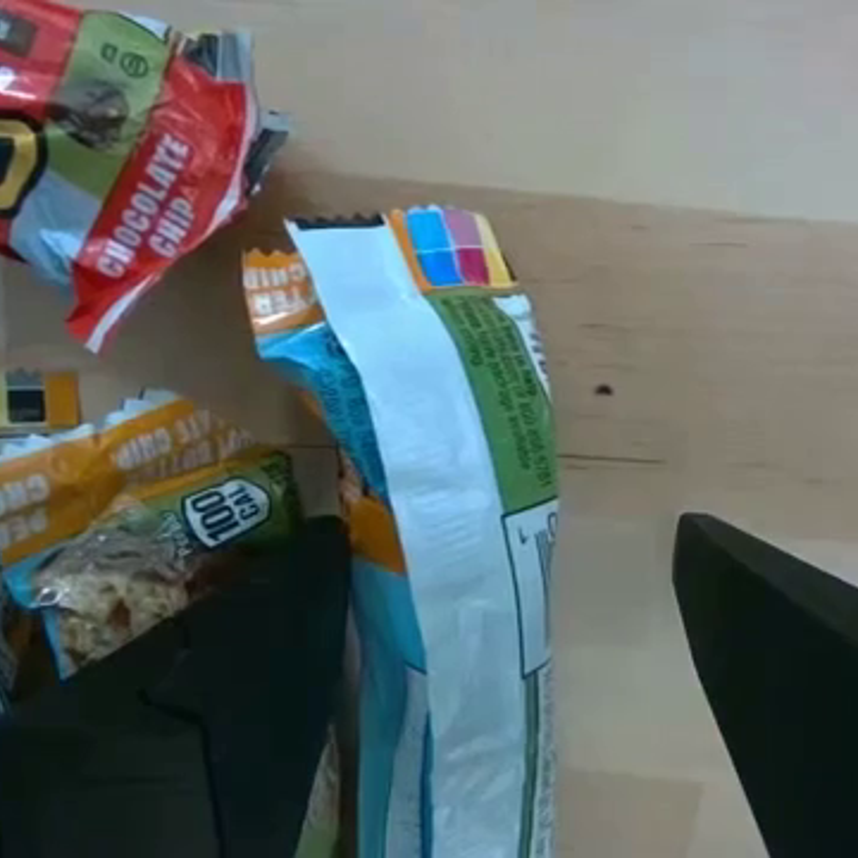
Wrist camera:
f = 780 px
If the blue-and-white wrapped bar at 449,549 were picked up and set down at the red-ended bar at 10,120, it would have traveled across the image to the left.
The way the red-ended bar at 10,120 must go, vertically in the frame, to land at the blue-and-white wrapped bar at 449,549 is down.
